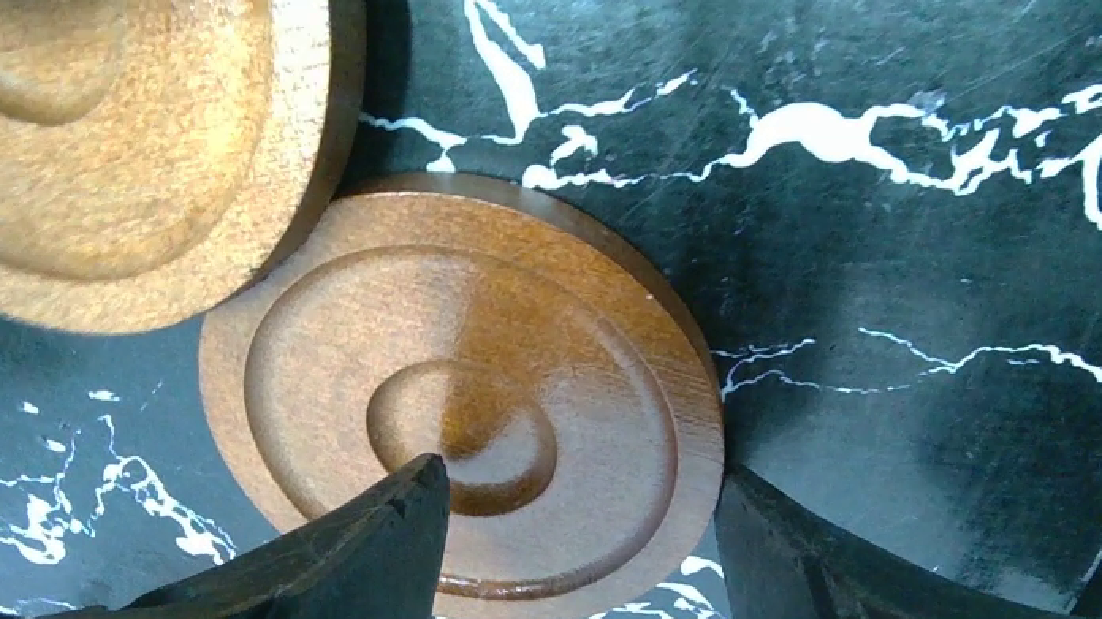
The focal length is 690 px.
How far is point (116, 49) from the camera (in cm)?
11.0
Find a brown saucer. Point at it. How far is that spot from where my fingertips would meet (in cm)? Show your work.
Where the fingertips would meet: pixel (578, 468), depth: about 14.9 cm
Brown saucer: pixel (464, 331), depth: about 13.0 cm
Ahead = object depth - fingertip depth = 13.0 - 14.9 = -1.9 cm
Right of the fingertips: about -2.1 cm
Down from the fingertips: about -2.8 cm
Total distance = sqrt(ahead^2 + right^2 + down^2) = sqrt((-1.9)^2 + (-2.1)^2 + (-2.8)^2) = 4.0 cm
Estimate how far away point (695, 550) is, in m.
0.17
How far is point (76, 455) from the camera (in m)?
0.18
